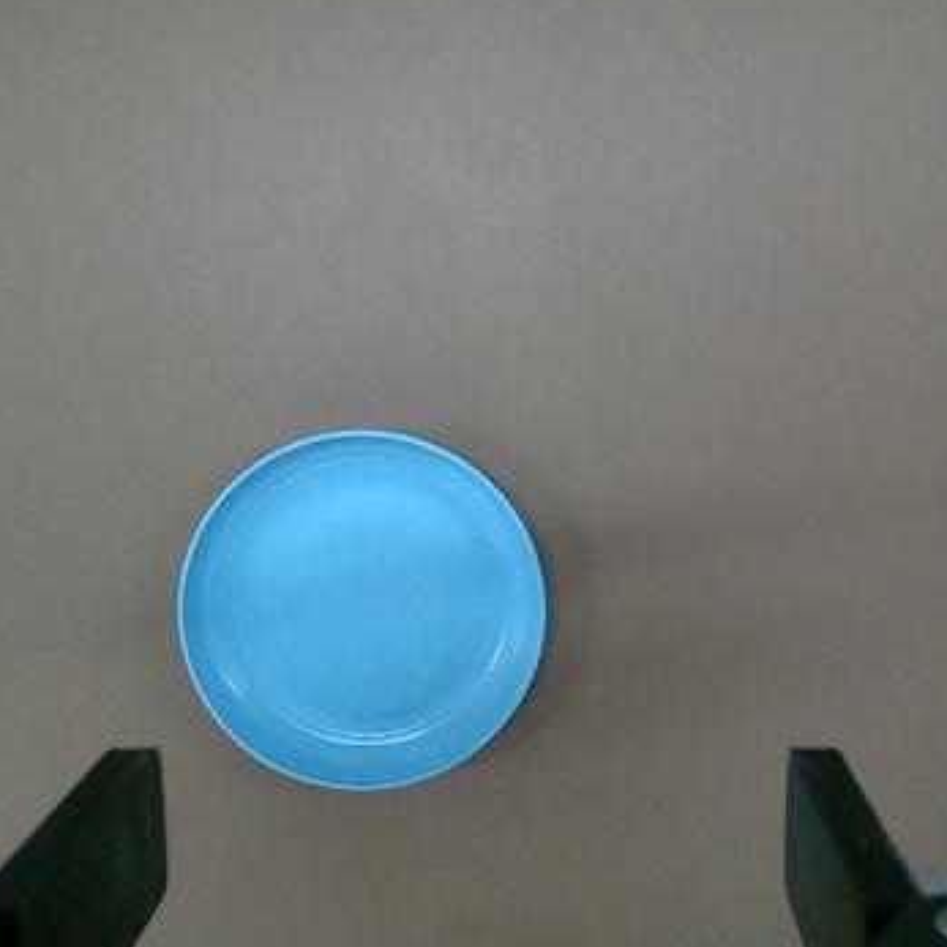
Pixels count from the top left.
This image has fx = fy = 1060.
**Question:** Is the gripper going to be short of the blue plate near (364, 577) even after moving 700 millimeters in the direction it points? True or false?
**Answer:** False.

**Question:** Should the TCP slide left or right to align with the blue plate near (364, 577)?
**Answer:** Left.

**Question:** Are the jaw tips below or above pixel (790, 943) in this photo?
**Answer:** Above.

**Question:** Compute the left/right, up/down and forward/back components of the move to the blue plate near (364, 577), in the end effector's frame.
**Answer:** 92 millimeters left, 91 millimeters down and 420 millimeters forward.

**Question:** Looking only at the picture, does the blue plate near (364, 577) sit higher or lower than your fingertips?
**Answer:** Higher.

